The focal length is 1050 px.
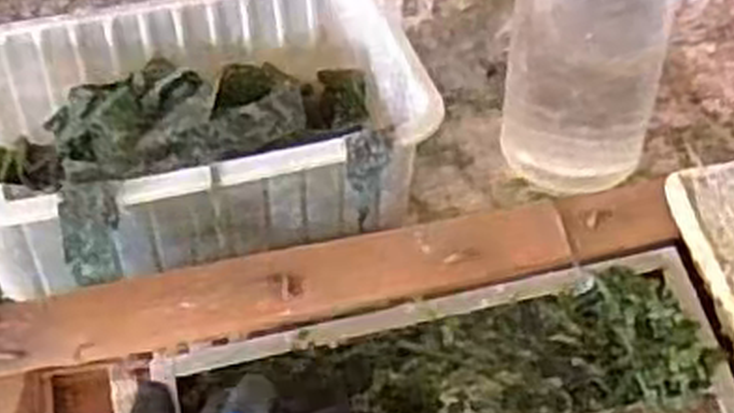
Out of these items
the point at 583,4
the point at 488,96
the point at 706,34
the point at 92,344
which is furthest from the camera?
the point at 706,34

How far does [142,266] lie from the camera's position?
0.55 metres

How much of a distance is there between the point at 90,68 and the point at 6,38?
0.05 metres

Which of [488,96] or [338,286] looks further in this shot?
[488,96]

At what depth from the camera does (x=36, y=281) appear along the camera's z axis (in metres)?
0.54

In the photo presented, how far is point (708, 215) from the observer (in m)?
0.49

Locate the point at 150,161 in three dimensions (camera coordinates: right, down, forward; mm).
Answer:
(-112, -23, 541)

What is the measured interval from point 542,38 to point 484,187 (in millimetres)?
107

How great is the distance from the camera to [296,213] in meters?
0.56

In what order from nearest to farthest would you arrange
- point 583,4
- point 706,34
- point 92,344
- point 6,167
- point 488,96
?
point 92,344 < point 583,4 < point 6,167 < point 488,96 < point 706,34

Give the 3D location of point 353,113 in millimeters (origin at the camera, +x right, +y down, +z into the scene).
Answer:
(-8, -56, 632)

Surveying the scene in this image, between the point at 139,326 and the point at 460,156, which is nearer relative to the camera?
the point at 139,326

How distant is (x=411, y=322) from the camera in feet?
1.57

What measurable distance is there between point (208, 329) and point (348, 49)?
23.0 centimetres

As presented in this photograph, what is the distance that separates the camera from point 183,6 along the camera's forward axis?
24.56 inches

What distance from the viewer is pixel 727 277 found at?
475 millimetres

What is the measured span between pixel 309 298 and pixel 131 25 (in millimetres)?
225

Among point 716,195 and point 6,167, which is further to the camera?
point 6,167

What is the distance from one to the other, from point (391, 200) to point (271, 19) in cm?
15.1

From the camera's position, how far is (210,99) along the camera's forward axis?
1.868ft

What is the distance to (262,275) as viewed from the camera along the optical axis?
504 mm

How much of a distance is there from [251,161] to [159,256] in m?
0.08

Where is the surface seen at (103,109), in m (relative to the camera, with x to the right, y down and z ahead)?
(-0.144, -0.053, 0.577)
